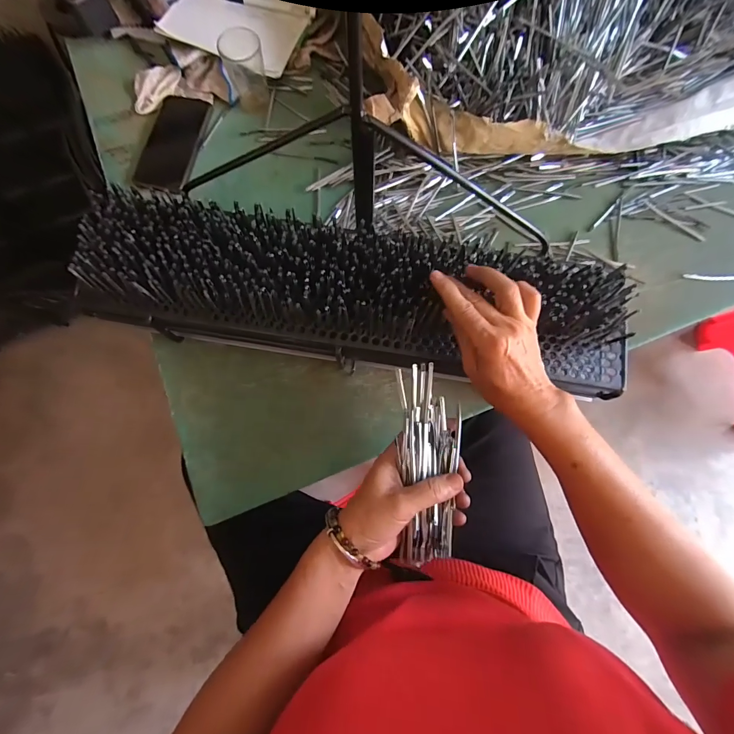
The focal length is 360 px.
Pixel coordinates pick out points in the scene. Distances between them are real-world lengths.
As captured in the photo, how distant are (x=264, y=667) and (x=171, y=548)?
34.98 inches

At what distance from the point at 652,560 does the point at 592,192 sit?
1.621 ft

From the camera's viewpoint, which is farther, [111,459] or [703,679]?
[111,459]

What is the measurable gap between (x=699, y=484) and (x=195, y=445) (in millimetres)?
1325

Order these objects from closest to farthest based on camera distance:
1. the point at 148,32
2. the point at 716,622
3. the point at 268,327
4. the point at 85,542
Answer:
the point at 716,622 → the point at 268,327 → the point at 148,32 → the point at 85,542

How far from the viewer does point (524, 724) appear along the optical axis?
7.79 inches

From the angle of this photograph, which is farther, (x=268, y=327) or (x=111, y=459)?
(x=111, y=459)

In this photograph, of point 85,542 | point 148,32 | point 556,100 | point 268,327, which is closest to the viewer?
point 268,327

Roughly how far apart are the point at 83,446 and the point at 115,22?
1.020 meters

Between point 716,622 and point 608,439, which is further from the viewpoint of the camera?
point 608,439

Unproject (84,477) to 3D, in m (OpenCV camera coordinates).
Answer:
(-0.805, 0.315, 1.024)

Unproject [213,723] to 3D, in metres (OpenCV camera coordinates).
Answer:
(-0.112, 0.261, 0.262)

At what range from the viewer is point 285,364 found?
468 mm

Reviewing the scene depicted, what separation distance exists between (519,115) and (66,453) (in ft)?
4.421

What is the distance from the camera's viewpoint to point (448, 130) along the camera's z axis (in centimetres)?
50.0

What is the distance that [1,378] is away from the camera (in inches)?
41.13

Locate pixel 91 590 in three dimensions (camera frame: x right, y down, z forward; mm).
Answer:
(-737, 599, 963)

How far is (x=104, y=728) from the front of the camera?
940mm

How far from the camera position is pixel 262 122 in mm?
555

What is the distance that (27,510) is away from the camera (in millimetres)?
978

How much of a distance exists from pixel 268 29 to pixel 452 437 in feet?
2.269

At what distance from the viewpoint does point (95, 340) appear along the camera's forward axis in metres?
1.112

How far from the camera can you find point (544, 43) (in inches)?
17.90
